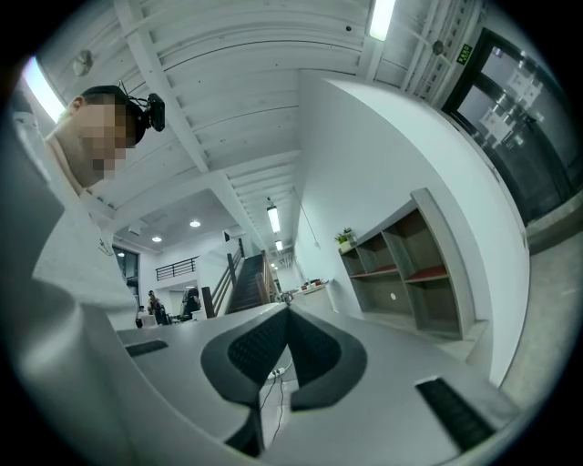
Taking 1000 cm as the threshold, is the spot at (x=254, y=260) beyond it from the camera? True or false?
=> False.
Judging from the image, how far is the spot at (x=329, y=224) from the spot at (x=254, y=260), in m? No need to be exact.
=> 3.97 m.
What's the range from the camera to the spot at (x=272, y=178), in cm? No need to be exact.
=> 219 cm.
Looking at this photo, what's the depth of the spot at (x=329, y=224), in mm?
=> 1528 mm.
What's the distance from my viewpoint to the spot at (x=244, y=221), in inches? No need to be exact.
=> 105 in.
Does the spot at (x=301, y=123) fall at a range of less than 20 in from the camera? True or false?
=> False.
